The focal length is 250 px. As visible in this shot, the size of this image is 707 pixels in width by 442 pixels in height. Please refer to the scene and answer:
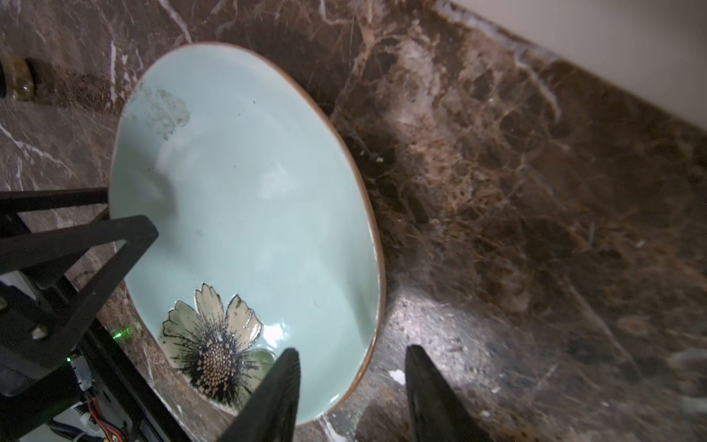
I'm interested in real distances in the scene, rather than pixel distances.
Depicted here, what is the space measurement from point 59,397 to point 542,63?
0.469m

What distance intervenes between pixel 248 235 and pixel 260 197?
2.5 centimetres

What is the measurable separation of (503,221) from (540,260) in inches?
0.76

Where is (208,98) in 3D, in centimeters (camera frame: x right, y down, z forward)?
(-7.6, -6.0, 13.1)

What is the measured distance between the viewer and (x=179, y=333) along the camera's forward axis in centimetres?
18.2

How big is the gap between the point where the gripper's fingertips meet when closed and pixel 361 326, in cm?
1.8

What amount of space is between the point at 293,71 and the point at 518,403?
0.178m

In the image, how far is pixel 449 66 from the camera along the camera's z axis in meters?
0.097

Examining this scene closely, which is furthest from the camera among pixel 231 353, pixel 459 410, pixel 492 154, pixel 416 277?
pixel 231 353

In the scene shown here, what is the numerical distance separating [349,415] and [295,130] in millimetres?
154

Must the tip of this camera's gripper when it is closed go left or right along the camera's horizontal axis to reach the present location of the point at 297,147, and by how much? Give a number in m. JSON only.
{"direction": "left", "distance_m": 0.025}

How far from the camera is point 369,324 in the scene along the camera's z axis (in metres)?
0.106

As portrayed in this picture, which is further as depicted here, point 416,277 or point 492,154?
point 416,277

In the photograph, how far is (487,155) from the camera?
0.097 meters

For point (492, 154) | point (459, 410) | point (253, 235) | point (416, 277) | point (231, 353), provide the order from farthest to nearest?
point (231, 353) > point (253, 235) > point (416, 277) > point (492, 154) > point (459, 410)

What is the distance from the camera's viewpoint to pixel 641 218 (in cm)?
8.3

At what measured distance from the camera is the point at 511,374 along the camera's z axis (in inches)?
4.24

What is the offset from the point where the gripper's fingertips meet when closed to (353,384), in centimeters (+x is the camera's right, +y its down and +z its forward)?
(0.1, 2.0, 1.8)

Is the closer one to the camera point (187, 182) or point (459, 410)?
point (459, 410)

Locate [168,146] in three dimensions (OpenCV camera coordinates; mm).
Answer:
(-116, -42, 156)

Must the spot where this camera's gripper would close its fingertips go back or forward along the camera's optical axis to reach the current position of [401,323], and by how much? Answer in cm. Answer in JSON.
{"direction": "forward", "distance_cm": 2.9}

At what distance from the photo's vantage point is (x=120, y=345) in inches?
10.24

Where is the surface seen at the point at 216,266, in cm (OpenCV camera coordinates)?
(-9.0, 2.9, 16.2)

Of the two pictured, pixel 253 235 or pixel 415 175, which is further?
pixel 253 235

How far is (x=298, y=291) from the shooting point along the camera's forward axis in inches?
5.41

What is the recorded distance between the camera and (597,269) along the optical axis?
0.294 ft

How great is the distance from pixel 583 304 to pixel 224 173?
0.583ft
